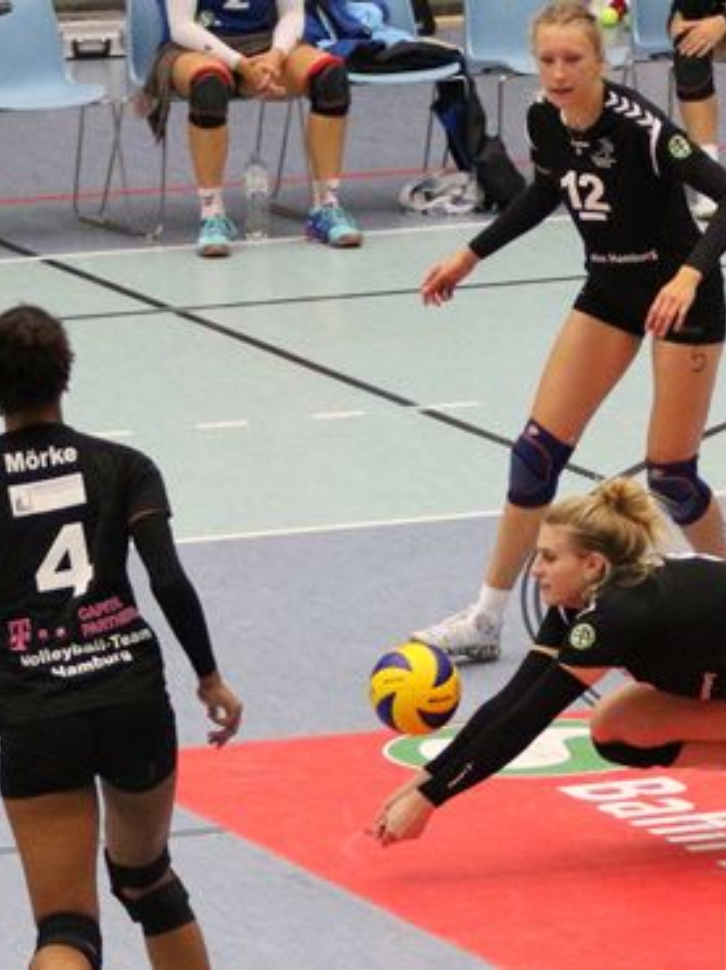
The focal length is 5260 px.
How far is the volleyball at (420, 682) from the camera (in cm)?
1330.3
